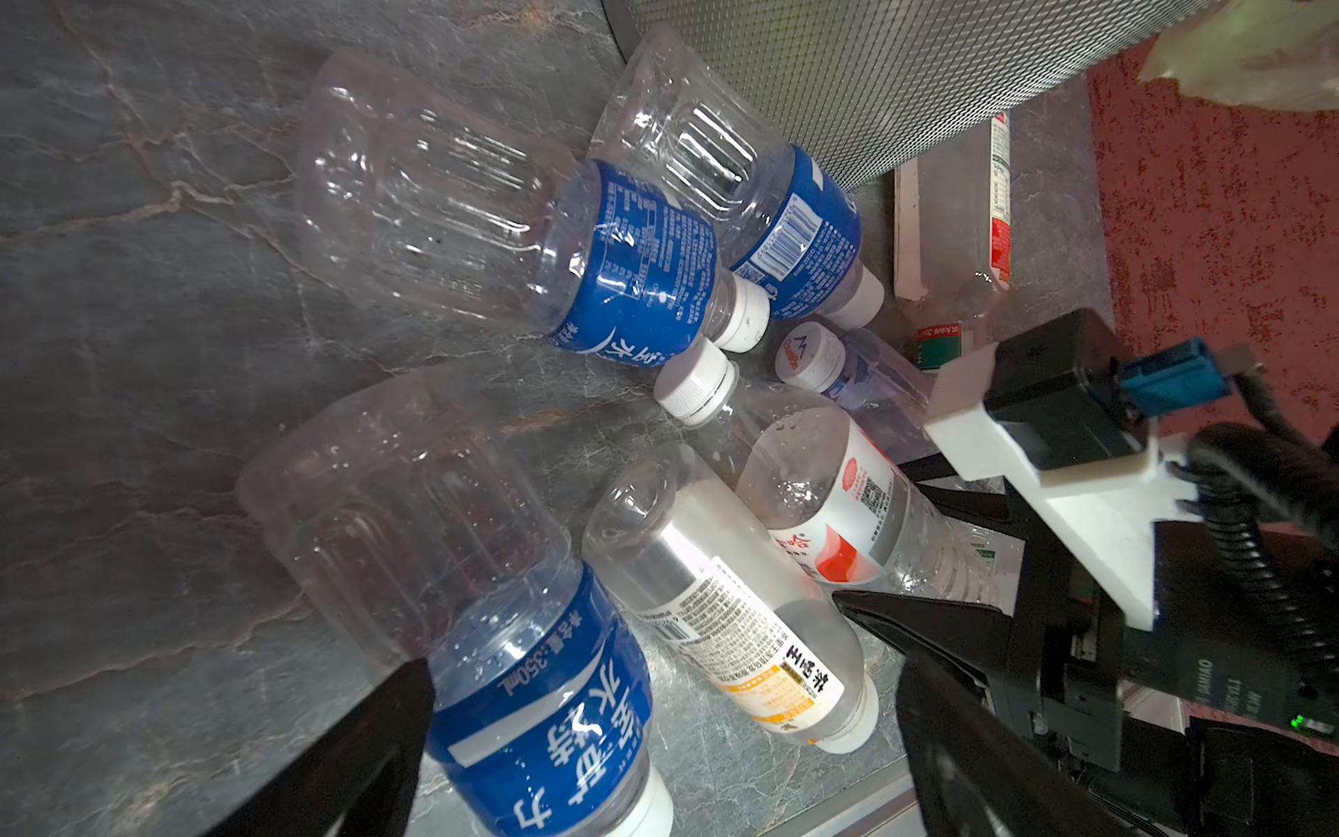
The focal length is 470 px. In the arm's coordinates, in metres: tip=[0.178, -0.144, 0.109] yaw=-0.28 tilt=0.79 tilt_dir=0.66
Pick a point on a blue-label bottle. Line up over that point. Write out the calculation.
Blue-label bottle: at (535, 710)
Going straight down, the gripper lands at: (580, 631)
Gap right in the image ≈ -0.012 m
Gap up in the image ≈ -0.015 m
Image right, in the arm's axes = (cos(yaw), sin(yaw)) = (cos(-0.28), sin(-0.28)) = (0.961, -0.276)
Image up, in the arm's axes = (-sin(yaw), cos(yaw)) = (0.276, 0.961)
Move = gap right · image right + gap up · image up = -0.012 · (0.961, -0.276) + (-0.015) · (0.276, 0.961) = (-0.016, -0.011) m
Target = tip + move = (0.178, -0.144) + (-0.016, -0.011) = (0.162, -0.155) m
Distance to move = √((-0.016)² + (-0.011)²) = 0.019 m
Lined up already (within 0.02 m)? 0.019 < 0.02, so yes
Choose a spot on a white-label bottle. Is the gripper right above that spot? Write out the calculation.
White-label bottle: at (731, 623)
Going straight down, the gripper lands at: (580, 631)
Gap right in the image ≈ 0.060 m
Gap up in the image ≈ -0.008 m
Image right, in the arm's axes = (cos(yaw), sin(yaw)) = (cos(-0.28), sin(-0.28)) = (0.961, -0.276)
Image up, in the arm's axes = (-sin(yaw), cos(yaw)) = (0.276, 0.961)
Move = gap right · image right + gap up · image up = 0.060 · (0.961, -0.276) + (-0.008) · (0.276, 0.961) = (0.055, -0.024) m
Target = tip + move = (0.178, -0.144) + (0.055, -0.024) = (0.233, -0.168) m
Distance to move = √(0.055² + (-0.024)²) = 0.060 m
Lined up (within 0.02 m)? 0.060 ≥ 0.02, so no
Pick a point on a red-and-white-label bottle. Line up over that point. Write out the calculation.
Red-and-white-label bottle: at (834, 508)
Going straight down, the gripper lands at: (580, 631)
Gap right in the image ≈ 0.112 m
Gap up in the image ≈ 0.029 m
Image right, in the arm's axes = (cos(yaw), sin(yaw)) = (cos(-0.28), sin(-0.28)) = (0.961, -0.276)
Image up, in the arm's axes = (-sin(yaw), cos(yaw)) = (0.276, 0.961)
Move = gap right · image right + gap up · image up = 0.112 · (0.961, -0.276) + 0.029 · (0.276, 0.961) = (0.116, -0.003) m
Target = tip + move = (0.178, -0.144) + (0.116, -0.003) = (0.294, -0.147) m
Distance to move = √(0.116² + (-0.003)²) = 0.116 m
Lined up already (within 0.02 m)? 0.116 ≥ 0.02, so no
